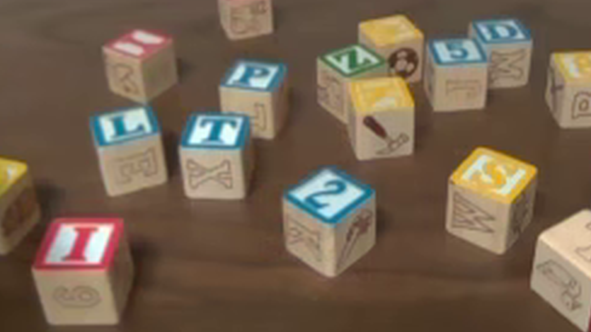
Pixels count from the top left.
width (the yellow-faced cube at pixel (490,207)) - 0.040m
